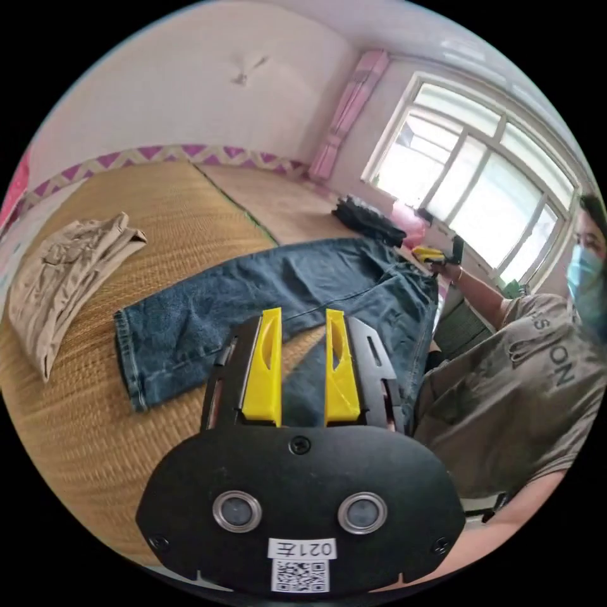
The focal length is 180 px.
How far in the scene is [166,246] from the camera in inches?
14.80

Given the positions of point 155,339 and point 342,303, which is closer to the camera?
point 155,339

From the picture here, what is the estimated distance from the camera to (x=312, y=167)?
82.39 inches

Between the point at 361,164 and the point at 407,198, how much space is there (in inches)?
29.32

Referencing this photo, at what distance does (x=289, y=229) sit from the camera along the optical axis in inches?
27.08

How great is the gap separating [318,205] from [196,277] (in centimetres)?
119.7

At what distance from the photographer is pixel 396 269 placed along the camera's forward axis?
2.430 feet

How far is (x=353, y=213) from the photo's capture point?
0.99 meters

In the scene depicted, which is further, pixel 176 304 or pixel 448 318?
pixel 448 318

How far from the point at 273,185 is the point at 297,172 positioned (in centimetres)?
140.0

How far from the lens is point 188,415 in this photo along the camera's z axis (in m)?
0.19

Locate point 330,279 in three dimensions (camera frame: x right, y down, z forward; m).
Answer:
(0.076, -0.089, 0.526)

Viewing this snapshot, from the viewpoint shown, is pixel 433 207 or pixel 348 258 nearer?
pixel 348 258

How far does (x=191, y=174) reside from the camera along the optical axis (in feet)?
3.00

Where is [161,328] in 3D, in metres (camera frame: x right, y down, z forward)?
(-0.250, 0.034, 0.250)

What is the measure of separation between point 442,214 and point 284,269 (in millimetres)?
2179

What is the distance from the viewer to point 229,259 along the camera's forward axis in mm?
423

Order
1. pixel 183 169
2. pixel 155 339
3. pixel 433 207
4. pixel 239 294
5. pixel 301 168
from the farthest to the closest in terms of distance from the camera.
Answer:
pixel 301 168
pixel 433 207
pixel 183 169
pixel 239 294
pixel 155 339

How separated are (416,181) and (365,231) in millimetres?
1511

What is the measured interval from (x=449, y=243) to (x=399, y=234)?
3.436 feet

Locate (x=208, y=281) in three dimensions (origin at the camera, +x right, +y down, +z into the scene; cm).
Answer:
(-21.2, -6.1, 35.5)

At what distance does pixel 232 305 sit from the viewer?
34.0 centimetres

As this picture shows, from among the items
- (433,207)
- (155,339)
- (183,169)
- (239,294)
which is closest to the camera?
(155,339)
